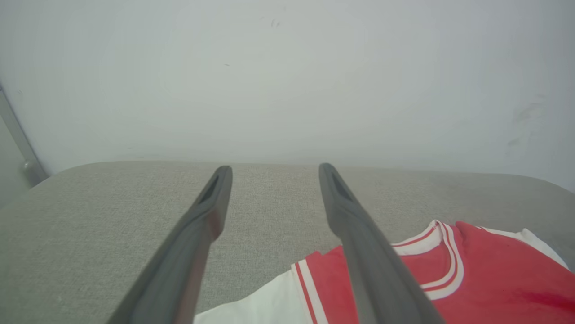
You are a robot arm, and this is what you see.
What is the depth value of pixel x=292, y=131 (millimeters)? About 582 mm.
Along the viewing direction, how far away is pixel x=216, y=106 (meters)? About 0.541 m.
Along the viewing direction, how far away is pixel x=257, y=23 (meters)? About 0.467 m.
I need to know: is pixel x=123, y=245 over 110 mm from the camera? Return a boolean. True
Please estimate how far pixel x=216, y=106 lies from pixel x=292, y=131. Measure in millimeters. About 198 mm.
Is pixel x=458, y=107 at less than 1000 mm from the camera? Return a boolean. True
